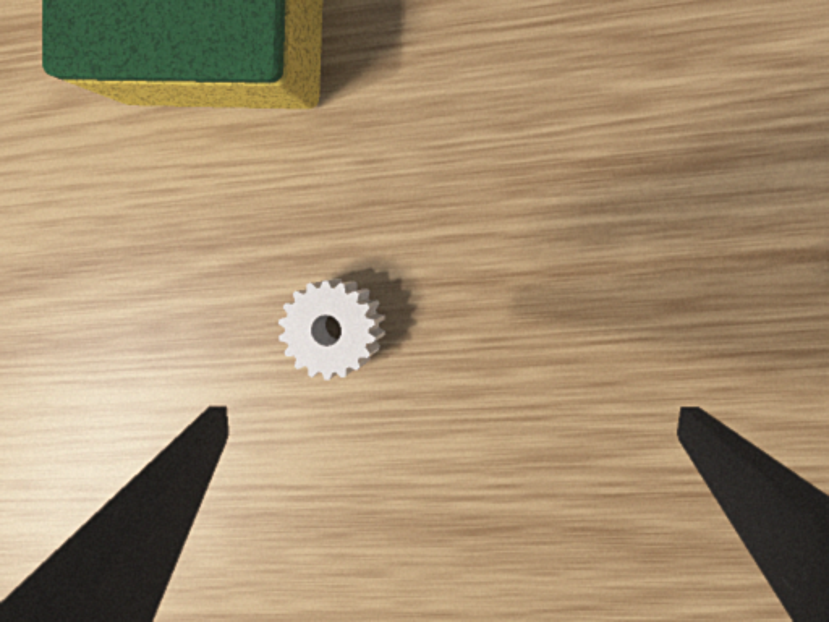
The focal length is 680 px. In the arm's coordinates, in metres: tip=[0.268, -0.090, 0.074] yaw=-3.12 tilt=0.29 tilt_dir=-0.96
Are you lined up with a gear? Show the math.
Gear: at (316, 336)
Where the gripper would land: (476, 359)
Error right in the picture ≈ -0.047 m
Error up in the picture ≈ 0.007 m
Picture right, in the arm's axes = (cos(yaw), sin(yaw)) = (cos(-3.12), sin(-3.12)) = (-1.000, -0.022)
Picture up, in the arm's axes = (-sin(yaw), cos(yaw)) = (0.022, -1.000)
Move = error right × picture right + error up × picture up = -0.047 × (-1.000, -0.022) + 0.007 × (0.022, -1.000) = (0.047, -0.006) m
Target = tip + move = (0.268, -0.090) + (0.047, -0.006) = (0.315, -0.096) m
Distance to move = √(0.047² + (-0.006)²) = 0.047 m
Lined up (within 0.02 m)? 0.047 ≥ 0.02, so no
